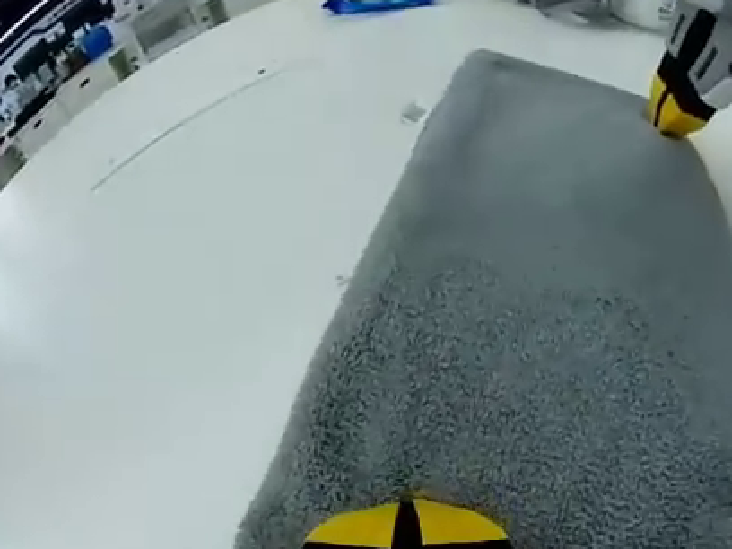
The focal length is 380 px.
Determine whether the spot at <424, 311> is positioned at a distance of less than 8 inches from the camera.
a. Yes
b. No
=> a
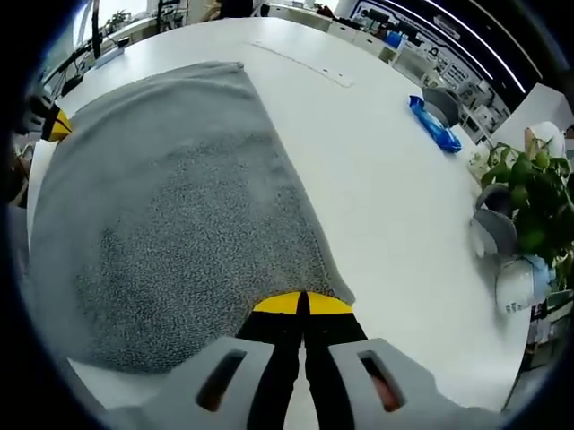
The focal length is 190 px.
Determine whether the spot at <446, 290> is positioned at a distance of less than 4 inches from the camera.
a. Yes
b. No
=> b
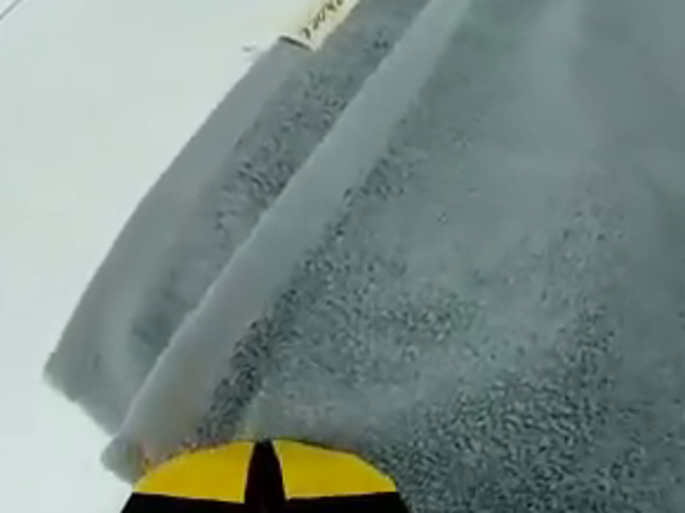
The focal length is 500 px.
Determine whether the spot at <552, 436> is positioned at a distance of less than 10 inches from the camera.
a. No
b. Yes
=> b
